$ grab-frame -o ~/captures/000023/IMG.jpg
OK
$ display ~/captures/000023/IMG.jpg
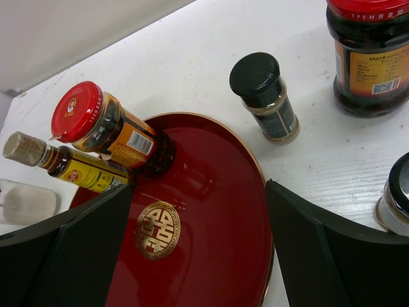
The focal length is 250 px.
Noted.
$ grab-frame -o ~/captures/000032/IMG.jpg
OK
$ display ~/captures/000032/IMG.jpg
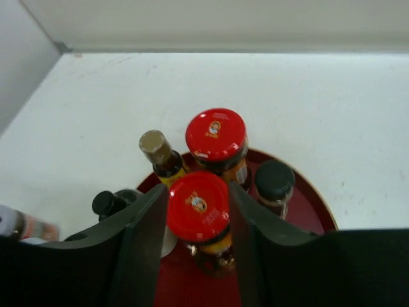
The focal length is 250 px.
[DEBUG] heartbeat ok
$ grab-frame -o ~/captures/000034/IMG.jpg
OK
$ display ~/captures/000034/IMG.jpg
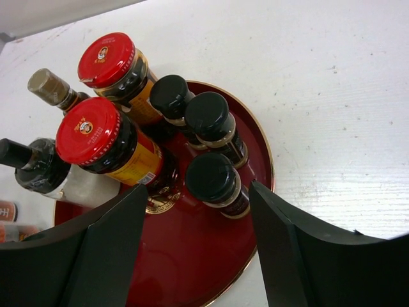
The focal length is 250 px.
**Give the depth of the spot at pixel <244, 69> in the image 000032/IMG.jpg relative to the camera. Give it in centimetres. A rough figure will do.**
50 centimeters

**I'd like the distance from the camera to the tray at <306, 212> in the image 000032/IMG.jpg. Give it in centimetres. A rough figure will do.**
34 centimeters

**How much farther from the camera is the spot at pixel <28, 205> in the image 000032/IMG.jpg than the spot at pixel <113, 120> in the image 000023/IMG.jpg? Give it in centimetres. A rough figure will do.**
19 centimeters

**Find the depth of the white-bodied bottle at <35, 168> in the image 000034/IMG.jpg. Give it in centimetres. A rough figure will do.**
25 centimeters

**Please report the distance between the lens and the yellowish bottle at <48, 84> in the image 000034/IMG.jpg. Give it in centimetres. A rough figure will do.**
24 centimeters

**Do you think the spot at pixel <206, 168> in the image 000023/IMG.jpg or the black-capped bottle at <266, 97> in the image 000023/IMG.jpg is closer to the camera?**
the black-capped bottle at <266, 97> in the image 000023/IMG.jpg

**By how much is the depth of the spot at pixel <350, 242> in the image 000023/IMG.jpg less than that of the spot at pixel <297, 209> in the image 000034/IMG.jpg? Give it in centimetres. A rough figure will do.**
4 centimeters

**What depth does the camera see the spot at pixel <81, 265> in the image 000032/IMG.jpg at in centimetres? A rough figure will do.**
5 centimeters

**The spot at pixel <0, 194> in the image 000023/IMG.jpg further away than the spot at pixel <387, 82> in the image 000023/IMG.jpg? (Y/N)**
Y

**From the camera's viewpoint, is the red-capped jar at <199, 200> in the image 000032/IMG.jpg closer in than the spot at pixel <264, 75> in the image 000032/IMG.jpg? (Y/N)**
Y

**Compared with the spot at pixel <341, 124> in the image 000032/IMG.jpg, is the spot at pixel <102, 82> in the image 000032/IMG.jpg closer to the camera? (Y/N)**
N

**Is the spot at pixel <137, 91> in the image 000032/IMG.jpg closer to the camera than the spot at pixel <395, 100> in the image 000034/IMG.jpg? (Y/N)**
N

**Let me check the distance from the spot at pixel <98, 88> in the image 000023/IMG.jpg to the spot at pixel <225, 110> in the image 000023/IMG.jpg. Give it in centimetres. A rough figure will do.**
16 centimeters

